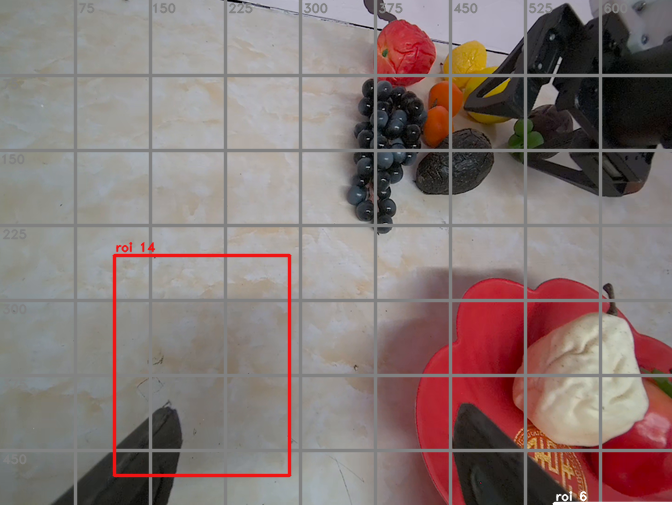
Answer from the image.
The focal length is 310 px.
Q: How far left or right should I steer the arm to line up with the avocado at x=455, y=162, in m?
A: 0.141m to the right
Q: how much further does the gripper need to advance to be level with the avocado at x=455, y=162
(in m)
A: 0.247m
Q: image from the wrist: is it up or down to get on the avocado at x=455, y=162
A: up
